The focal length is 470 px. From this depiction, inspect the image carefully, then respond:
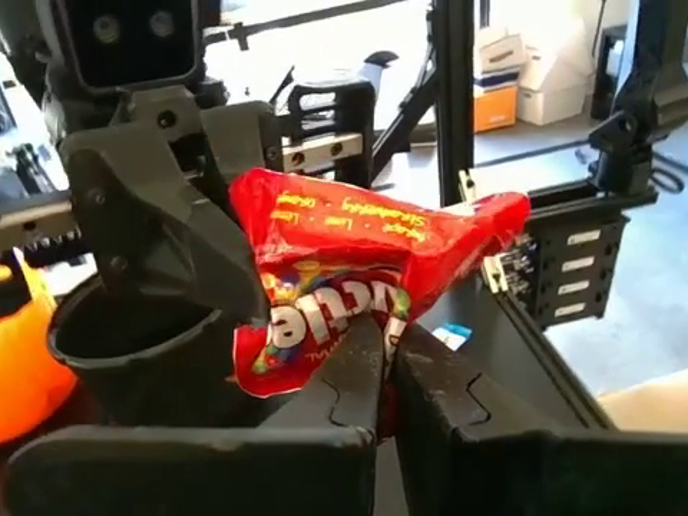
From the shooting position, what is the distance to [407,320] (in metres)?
0.099

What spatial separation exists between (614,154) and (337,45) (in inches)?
107.11

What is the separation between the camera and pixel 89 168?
135 mm

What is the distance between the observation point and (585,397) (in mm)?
412

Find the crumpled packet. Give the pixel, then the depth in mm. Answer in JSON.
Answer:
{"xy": [366, 273], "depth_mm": 106}

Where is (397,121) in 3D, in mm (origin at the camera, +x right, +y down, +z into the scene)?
(62, -159, 545)

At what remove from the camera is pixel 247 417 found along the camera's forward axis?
0.444 metres

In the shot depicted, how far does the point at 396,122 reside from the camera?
21.48 inches

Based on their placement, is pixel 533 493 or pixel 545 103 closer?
pixel 533 493

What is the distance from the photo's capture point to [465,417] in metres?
0.062

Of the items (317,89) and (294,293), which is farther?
(317,89)

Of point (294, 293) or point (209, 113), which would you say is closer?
point (294, 293)

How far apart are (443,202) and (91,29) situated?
1.657 ft

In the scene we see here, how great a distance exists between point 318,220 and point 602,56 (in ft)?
11.470

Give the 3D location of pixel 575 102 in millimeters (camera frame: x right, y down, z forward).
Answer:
(1527, -1029, 3117)

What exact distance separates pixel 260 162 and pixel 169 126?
1.33 inches

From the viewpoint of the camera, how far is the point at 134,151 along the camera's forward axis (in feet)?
0.455

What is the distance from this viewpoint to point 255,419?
1.450 ft
